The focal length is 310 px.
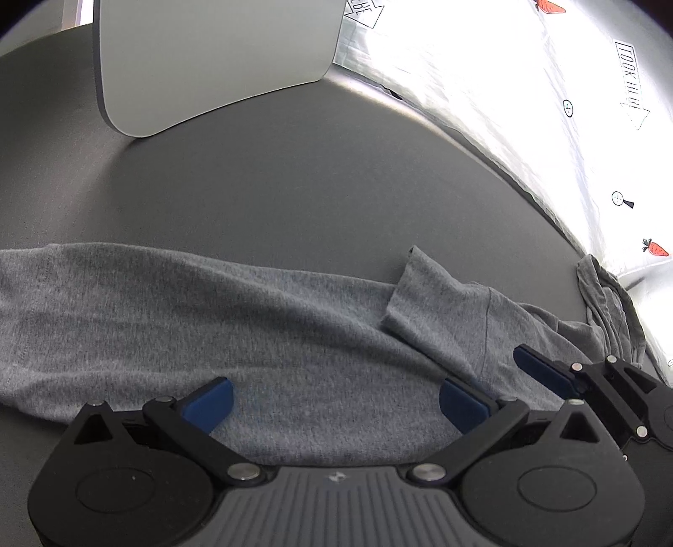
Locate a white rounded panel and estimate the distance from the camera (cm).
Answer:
[210,64], 22.0 cm

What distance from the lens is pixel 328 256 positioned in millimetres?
223

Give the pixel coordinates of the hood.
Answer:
[610, 303]

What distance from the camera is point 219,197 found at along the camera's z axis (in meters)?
0.214

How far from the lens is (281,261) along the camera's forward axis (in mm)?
206

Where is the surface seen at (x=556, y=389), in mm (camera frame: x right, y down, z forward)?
(138, 51, 156)

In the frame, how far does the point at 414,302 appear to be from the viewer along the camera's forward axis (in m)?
0.223

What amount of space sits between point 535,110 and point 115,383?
2.012 feet

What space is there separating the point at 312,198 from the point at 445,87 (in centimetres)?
38.2

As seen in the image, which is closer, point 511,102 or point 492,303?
point 492,303

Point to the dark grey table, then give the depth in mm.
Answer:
[294, 176], 257 mm

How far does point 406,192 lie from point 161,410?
0.300 m

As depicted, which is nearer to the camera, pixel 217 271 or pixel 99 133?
pixel 217 271

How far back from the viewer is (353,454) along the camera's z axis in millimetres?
153

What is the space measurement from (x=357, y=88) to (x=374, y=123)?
12.1cm

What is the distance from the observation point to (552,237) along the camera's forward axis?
0.452 m

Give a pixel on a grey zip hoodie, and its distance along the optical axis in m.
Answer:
(210, 320), 0.165 m

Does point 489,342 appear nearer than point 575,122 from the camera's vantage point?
Yes

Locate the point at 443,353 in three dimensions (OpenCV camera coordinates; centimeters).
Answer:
(7.0, 3.0, 19.4)

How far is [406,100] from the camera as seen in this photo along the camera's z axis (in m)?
0.437

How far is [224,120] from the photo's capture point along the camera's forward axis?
0.873 ft
